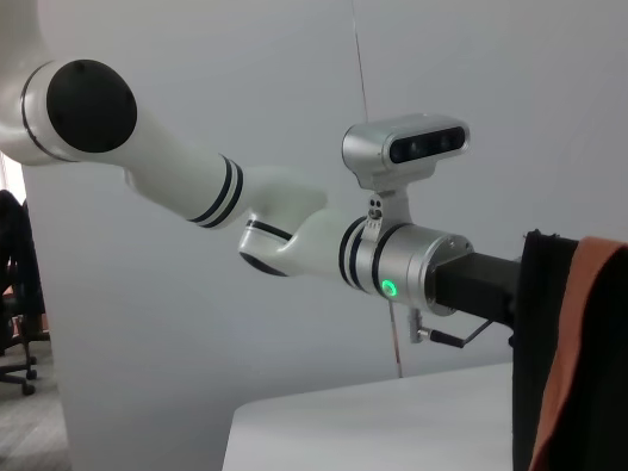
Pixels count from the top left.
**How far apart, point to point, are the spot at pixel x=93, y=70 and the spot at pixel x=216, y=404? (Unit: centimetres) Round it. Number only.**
54

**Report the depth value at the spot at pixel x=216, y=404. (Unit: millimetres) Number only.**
894

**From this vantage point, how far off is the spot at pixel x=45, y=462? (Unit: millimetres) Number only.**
2577

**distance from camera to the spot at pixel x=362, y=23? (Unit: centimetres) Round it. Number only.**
85

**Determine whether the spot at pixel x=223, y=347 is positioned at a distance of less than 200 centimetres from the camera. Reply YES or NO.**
YES.

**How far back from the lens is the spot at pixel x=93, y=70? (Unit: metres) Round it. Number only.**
0.45

